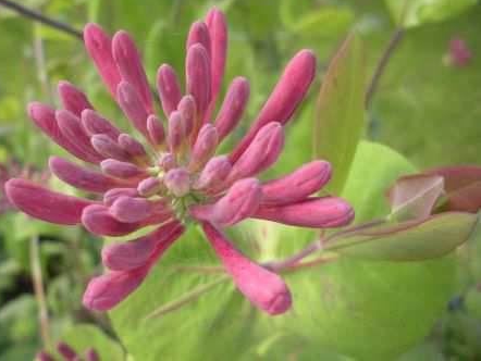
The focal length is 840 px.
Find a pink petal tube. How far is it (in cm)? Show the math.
Location: (217, 54)
Endpoints: (208, 121), (218, 9)
Size in pixels = sqrt((218 - 208)^2 + (121 - 9)^2) = 112 px
Real size: about 2.0 cm
Depth = focal length * real size / size in pixels = 840 * 2.0 / 112 = 15.0 cm
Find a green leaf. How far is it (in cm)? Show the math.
Location: (341, 111)
Endpoints: (331, 191), (352, 33)
Size in pixels = sqrt((352 - 331)^2 + (191 - 33)^2) = 159 px
Real size: about 2.8 cm
Depth = focal length * real size / size in pixels = 840 * 2.8 / 159 = 14.8 cm
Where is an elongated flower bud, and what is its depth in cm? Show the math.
Location: (282, 98)
Endpoints: (233, 162), (313, 54)
Size in pixels = sqrt((313 - 233)^2 + (162 - 54)^2) = 134 px
Real size: about 2.2 cm
Depth = focal length * real size / size in pixels = 840 * 2.2 / 134 = 13.8 cm
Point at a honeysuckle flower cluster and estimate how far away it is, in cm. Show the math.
Location: (176, 162)
Endpoints: (10, 182), (353, 211)
Size in pixels = sqrt((353 - 10)^2 + (211 - 182)^2) = 344 px
Real size: about 5.7 cm
Depth = focal length * real size / size in pixels = 840 * 5.7 / 344 = 13.9 cm
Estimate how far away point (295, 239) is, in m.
0.181
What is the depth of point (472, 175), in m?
0.145
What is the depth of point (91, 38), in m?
0.146
